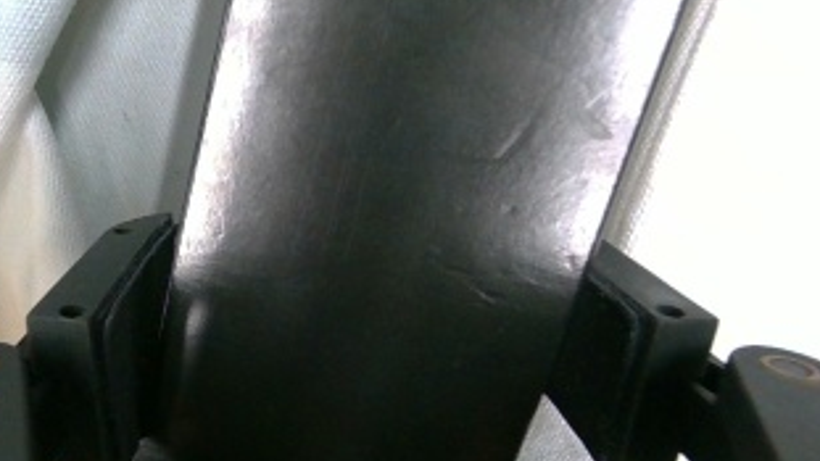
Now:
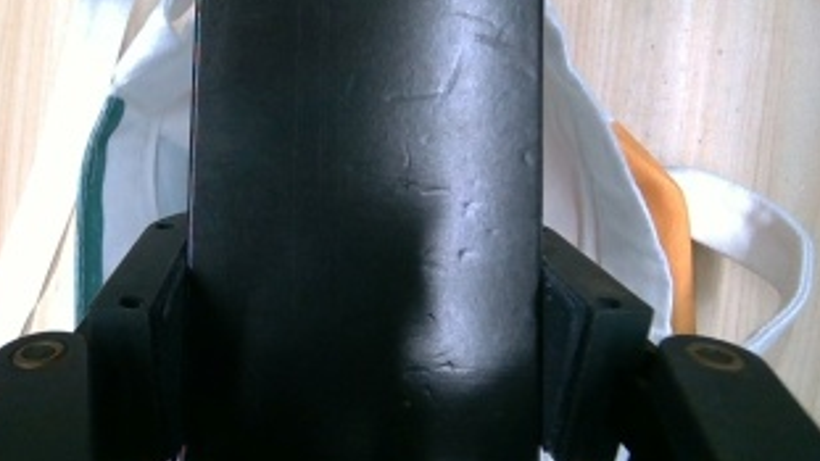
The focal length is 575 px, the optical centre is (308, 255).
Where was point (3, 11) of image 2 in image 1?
out of view
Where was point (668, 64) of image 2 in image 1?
out of view
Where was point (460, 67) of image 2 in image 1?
moved
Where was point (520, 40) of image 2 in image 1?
moved
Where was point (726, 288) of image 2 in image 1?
out of view
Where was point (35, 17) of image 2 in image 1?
out of view
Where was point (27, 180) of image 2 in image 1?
out of view
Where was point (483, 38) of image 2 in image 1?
moved
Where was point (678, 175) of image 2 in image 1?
out of view
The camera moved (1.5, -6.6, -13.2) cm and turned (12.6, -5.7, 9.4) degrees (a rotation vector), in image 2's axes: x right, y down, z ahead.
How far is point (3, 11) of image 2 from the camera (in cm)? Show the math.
Match in image 1: out of view, so can't triangulate
Estimated depth ~ 29.2 cm
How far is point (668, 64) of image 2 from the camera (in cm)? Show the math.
Match in image 1: out of view, so can't triangulate
Estimated depth ~ 22.5 cm
